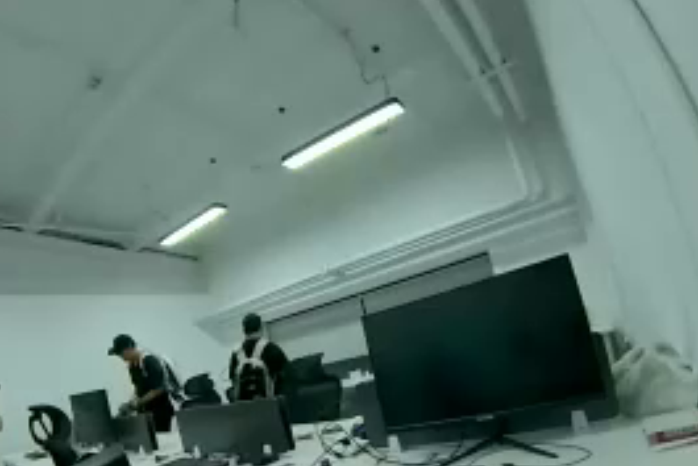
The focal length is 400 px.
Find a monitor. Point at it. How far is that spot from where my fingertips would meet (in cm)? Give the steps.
Where the fingertips would meet: at (331, 454), depth ≈ 10.7 cm
Monitor: at (504, 346), depth ≈ 95.0 cm
Ahead = object depth - fingertip depth = 95.0 - 10.7 = 84.3 cm
Right of the fingertips ≈ 37.7 cm
Down from the fingertips ≈ 14.3 cm
Distance = √(ahead² + right² + down²) = √(84.3² + 37.7² + 14.3²) = 93.4 cm
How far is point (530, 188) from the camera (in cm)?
326.6
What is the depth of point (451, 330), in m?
1.024
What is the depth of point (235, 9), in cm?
222.4
